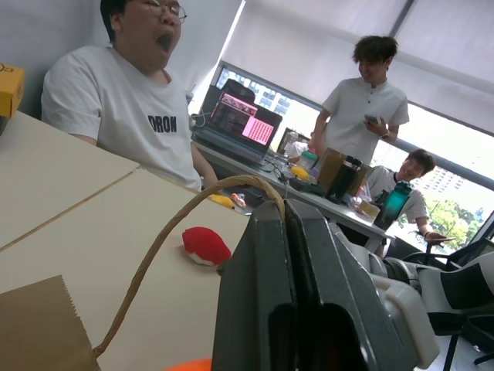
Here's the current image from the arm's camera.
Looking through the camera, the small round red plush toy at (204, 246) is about 450 millimetres away.
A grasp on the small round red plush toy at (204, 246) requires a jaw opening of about 55 millimetres.
